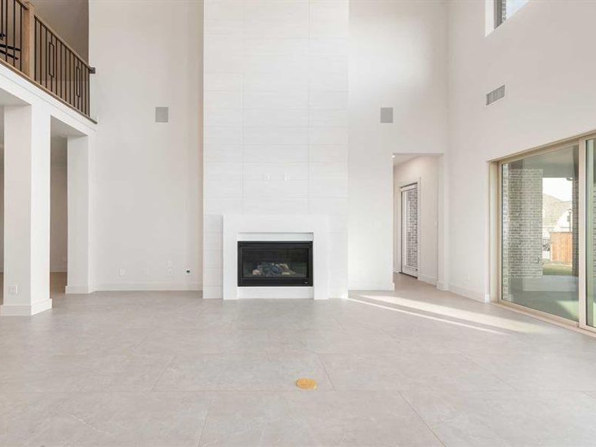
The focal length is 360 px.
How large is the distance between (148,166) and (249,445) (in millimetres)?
5319

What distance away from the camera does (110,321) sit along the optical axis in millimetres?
3978

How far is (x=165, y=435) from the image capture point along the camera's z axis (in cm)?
182

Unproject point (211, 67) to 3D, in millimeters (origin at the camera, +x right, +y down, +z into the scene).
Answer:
(-1406, -2505, 5625)

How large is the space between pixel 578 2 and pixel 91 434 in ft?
19.3

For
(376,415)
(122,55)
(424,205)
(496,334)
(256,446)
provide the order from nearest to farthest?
1. (256,446)
2. (376,415)
3. (496,334)
4. (122,55)
5. (424,205)

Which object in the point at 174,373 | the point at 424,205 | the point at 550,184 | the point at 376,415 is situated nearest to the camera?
the point at 376,415

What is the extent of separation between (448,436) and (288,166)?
4415 millimetres

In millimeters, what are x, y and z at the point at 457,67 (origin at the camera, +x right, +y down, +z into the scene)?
(2716, -2697, 6545)

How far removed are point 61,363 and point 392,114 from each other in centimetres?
623

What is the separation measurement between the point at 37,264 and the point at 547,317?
6.43 metres

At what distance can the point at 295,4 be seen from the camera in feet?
19.1

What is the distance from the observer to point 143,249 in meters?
6.03

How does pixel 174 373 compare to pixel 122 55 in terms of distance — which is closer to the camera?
pixel 174 373

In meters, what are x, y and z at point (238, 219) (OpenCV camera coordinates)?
(-0.97, -0.07, 5.59)

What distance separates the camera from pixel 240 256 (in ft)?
18.3

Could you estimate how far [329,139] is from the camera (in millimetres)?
5891

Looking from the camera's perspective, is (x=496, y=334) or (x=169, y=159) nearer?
(x=496, y=334)

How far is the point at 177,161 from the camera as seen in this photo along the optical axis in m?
6.11

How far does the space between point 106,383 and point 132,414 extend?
527mm

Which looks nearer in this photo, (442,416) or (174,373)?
(442,416)

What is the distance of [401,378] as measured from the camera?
8.86 feet

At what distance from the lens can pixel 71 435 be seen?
1757 millimetres
